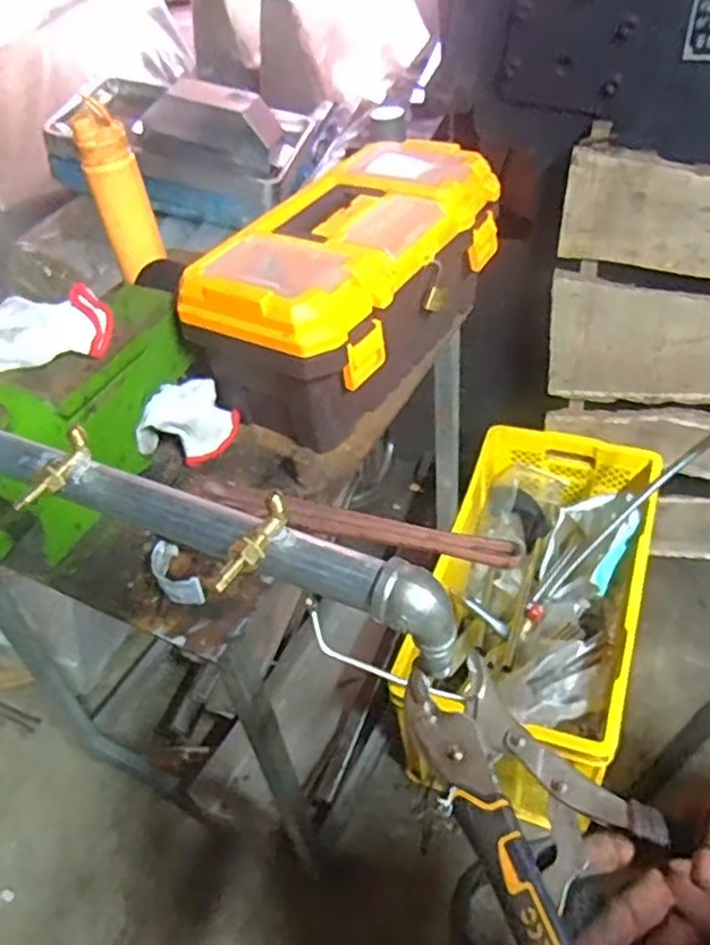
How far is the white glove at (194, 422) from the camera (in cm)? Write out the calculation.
Opposite edges: (138, 423), (240, 423)
Real size ≈ 11.9 cm
Apparent size = 240 - 138 = 102 px
Focal length ≈ 730 px
Depth = focal length * real size / apparent size = 730 * 11.9 / 102 = 85.2 cm
